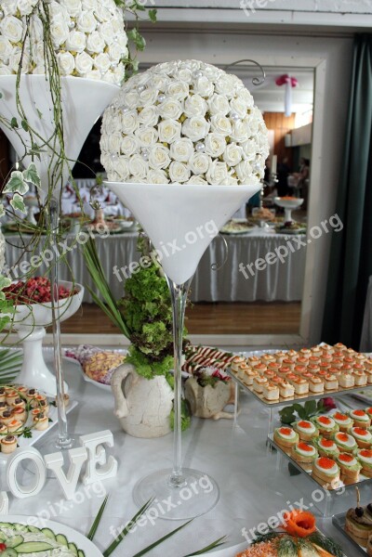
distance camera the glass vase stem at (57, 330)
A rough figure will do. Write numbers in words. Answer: One hundred seventy-two centimetres.
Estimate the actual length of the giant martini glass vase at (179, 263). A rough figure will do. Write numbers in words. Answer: Sixty-five centimetres.
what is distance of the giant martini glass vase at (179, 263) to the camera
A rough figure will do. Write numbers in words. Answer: One hundred fifty-four centimetres.
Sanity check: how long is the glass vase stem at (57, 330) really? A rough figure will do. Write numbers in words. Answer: Fifty-six centimetres.
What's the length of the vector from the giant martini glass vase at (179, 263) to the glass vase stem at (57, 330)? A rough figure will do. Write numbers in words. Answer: Thirty-five centimetres.
